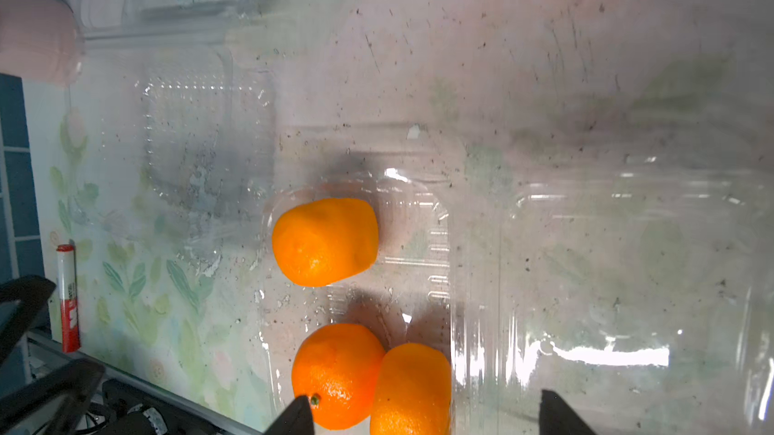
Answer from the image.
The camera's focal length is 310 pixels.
depth reading for the orange seen at x=326, y=236:
20.5 cm
required jaw opening for the orange seen at x=326, y=236:
7.3 cm
